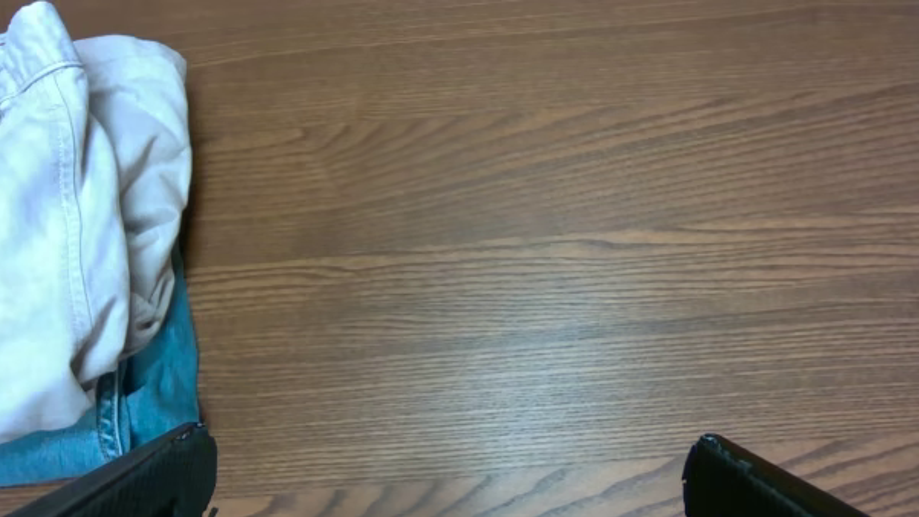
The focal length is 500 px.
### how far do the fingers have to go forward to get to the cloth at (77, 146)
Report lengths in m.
Still 0.232 m.

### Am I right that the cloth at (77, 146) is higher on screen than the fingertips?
Yes.

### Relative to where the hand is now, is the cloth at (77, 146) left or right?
Hmm, left.

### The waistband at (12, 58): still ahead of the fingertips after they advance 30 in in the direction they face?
no

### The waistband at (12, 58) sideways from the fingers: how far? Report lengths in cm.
My estimate is 27.8 cm to the left.

